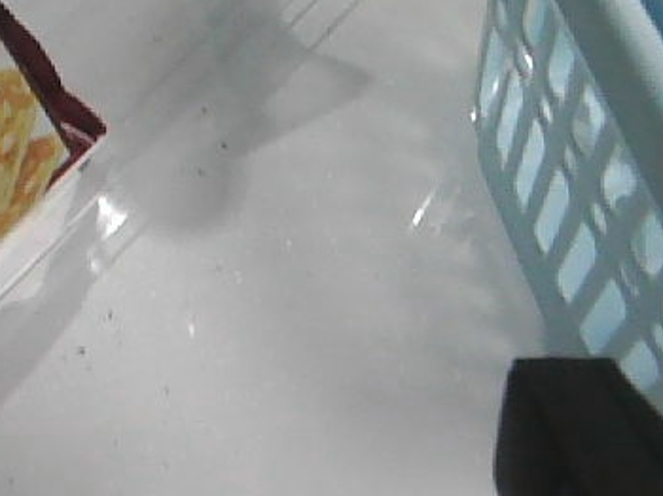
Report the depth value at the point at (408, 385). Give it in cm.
35 centimeters.

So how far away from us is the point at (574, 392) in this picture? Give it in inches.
4 inches.

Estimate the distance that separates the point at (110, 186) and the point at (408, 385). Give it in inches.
6 inches.

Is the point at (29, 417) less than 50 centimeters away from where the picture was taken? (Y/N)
Y.

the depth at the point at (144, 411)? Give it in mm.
340 millimeters.

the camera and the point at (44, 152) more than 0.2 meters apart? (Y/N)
Y.

